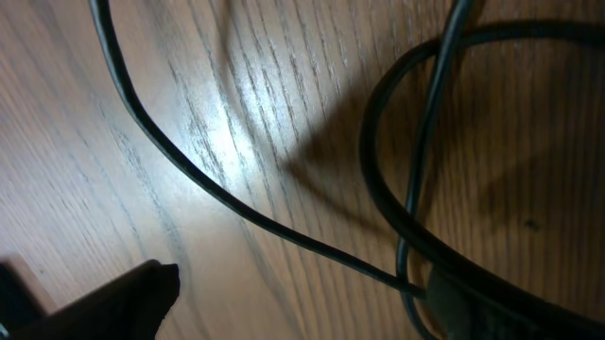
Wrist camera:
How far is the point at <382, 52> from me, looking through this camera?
10.3 cm

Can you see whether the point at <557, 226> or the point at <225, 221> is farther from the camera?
the point at <225, 221>

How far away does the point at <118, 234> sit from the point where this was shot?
17.0 cm

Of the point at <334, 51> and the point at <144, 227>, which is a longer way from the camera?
the point at <144, 227>

